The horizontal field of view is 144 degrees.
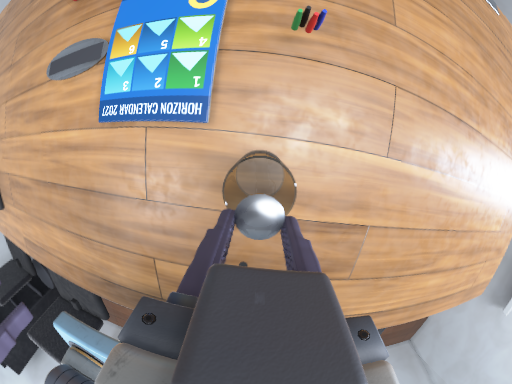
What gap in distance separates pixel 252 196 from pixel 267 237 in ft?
0.121

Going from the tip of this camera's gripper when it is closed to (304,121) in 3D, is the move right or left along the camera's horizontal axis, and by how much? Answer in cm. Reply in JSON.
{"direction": "right", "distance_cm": 7.6}

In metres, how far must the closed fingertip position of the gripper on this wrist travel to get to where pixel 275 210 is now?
0.022

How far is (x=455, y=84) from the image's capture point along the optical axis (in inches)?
10.11

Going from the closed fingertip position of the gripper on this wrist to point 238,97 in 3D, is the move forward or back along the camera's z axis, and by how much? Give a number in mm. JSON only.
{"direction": "forward", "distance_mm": 134}

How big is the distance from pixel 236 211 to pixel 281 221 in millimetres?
36

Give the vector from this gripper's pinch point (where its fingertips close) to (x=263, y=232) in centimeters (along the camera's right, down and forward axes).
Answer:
(0.4, 0.7, -0.9)

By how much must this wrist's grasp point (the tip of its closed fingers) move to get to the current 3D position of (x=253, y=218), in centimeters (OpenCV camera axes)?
(-0.4, -0.4, -1.3)

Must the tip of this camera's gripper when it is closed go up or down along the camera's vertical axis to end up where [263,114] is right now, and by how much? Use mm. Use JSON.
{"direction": "up", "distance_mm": 148}

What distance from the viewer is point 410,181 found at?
1.090 feet

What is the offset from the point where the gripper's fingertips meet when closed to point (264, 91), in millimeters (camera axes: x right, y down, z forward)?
(11, -185, 130)

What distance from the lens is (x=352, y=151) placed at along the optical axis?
0.321 metres

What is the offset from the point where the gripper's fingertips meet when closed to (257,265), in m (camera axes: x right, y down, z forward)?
(0.001, 0.124, 0.227)

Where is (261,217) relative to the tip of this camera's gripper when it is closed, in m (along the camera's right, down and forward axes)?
(0.002, -0.005, -0.013)

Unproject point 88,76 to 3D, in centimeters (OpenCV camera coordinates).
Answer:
(-36.0, -24.8, 27.9)

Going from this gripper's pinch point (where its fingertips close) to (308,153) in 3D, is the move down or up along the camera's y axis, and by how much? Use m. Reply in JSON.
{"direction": "up", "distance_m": 0.089}

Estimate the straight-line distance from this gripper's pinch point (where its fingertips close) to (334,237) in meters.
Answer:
0.263

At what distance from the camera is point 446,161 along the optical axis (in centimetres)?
31.4

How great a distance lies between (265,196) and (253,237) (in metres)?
0.036

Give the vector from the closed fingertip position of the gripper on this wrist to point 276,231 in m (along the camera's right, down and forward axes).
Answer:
(0.014, 0.007, -0.007)
